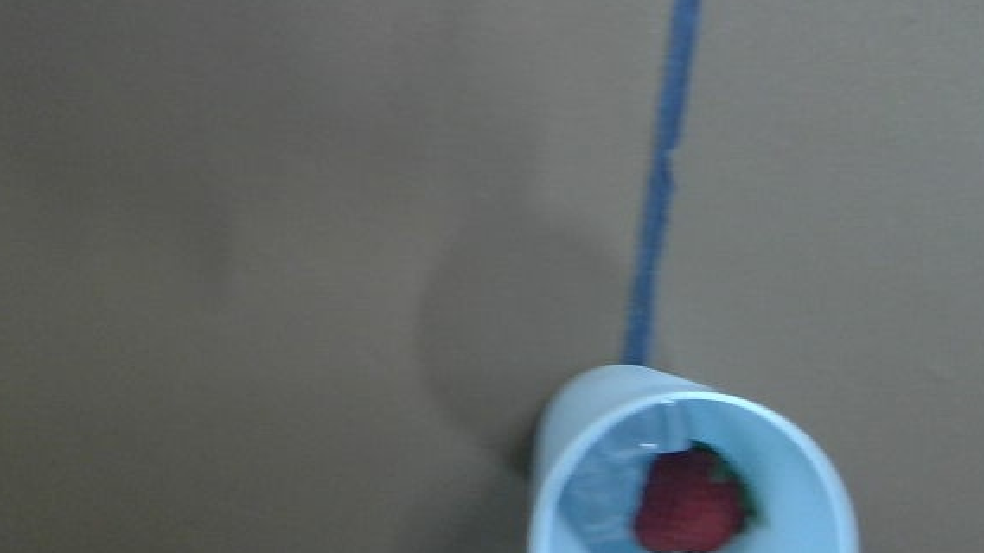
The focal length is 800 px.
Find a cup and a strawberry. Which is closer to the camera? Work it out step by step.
Cup: pixel (618, 415), depth ~ 19.7 cm
Strawberry: pixel (694, 507), depth ~ 24.1 cm
Comparison: 19.7 < 24.1
Answer: cup
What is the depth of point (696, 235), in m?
0.276
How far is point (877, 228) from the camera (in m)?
0.280
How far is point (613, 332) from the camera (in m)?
0.274
